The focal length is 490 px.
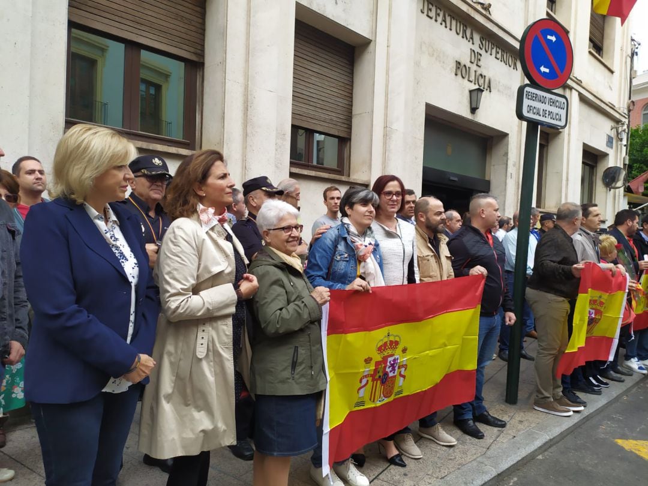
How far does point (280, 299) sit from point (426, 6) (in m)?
8.61

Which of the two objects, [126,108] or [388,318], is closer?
[388,318]

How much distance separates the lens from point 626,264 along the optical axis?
635 cm

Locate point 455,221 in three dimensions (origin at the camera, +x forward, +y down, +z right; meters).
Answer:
(6.88, -0.31, 1.84)

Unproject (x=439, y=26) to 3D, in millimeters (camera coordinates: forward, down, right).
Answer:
(9664, -4252, 2271)

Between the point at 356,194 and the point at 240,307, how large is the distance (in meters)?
1.27

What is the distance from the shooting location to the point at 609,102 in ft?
54.0

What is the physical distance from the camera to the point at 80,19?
199 inches

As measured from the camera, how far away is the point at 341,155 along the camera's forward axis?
336 inches

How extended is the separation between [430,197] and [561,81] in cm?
208

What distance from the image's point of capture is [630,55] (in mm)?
17594

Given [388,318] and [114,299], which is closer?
[114,299]

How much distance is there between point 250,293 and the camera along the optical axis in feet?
7.77

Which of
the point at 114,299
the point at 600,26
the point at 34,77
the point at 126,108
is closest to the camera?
the point at 114,299

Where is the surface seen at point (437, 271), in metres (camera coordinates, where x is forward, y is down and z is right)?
(4.06, 0.24, 0.94)

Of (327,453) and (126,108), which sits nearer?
(327,453)

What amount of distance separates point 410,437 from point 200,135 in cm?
456

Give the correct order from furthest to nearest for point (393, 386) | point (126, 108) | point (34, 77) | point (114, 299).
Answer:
point (126, 108), point (34, 77), point (393, 386), point (114, 299)

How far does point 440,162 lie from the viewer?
10805 millimetres

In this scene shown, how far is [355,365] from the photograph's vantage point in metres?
3.16

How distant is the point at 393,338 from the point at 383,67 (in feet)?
20.3

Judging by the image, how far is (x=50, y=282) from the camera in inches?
68.9

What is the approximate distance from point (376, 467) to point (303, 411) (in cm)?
125
